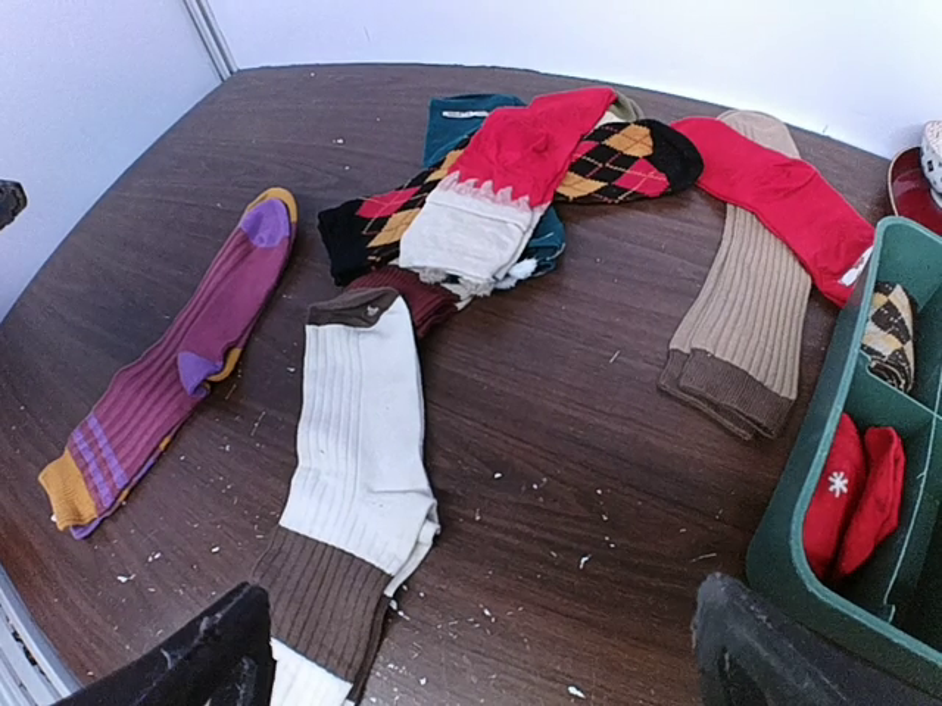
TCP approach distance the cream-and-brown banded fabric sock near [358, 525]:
14 cm
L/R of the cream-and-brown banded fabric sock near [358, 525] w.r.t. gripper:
Left
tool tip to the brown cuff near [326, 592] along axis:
11 cm
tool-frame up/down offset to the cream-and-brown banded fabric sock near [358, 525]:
Down 10 cm
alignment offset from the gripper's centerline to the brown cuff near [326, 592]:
Left 8 cm, then down 13 cm
